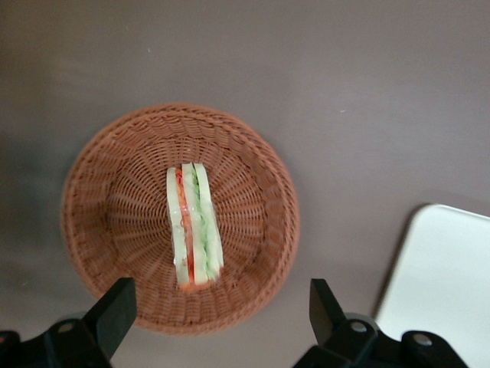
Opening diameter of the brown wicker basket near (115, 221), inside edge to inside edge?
27 cm
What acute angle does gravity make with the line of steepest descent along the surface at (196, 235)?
50 degrees
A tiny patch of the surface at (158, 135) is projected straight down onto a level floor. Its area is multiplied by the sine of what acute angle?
43 degrees
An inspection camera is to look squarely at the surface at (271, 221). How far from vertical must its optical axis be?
61 degrees
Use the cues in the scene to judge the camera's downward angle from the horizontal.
82 degrees
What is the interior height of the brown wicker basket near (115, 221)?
4 cm
